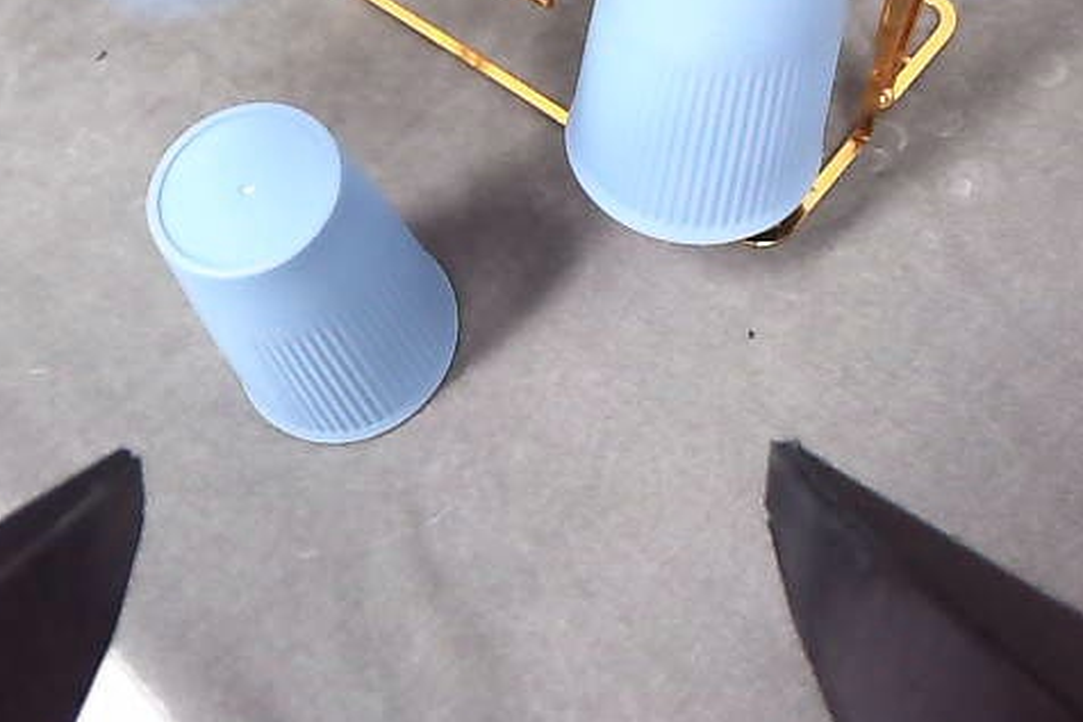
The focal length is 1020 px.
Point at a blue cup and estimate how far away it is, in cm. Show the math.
Location: (324, 304)
Edges: (207, 329), (395, 214)
Size in pixels = √((395 − 207)² + (329 − 214)²) = 220 px
Real size ≈ 6.5 cm
Depth = focal length × real size ÷ size in pixels = 1020 × 6.5 ÷ 220 = 30.1 cm
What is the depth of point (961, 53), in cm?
38.4
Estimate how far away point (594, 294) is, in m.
0.365
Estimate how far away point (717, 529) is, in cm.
32.2
